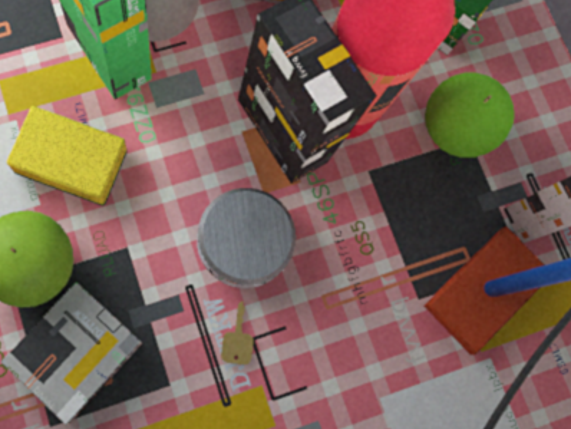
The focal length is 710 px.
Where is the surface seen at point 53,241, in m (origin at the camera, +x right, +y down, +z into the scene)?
(-0.186, 0.022, 0.558)

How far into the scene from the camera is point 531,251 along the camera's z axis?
0.67 meters

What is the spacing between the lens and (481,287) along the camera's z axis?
65.5cm

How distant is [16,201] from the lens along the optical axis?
622 mm

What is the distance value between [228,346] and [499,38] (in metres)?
0.41

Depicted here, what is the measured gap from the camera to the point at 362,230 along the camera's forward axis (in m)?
0.67

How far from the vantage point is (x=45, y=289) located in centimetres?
55.7

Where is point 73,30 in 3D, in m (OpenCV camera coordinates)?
(-0.195, -0.170, 0.639)

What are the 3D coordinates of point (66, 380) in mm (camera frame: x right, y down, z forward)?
(-178, 135, 572)

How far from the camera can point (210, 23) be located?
68.6cm

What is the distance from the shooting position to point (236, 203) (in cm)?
61.7

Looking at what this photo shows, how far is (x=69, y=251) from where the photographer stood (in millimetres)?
575

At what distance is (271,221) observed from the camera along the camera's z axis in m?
0.62
